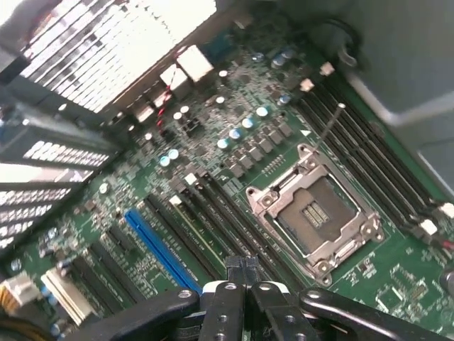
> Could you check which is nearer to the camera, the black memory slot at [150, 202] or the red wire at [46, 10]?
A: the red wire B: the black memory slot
A: the red wire
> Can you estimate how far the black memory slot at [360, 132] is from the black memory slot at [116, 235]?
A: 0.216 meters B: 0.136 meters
A: 0.216 meters
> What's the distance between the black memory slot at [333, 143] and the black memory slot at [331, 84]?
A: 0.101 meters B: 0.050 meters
B: 0.050 meters
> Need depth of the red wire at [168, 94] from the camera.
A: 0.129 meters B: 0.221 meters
B: 0.221 meters
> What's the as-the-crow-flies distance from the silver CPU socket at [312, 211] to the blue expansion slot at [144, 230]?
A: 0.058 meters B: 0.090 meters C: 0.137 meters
C: 0.137 meters
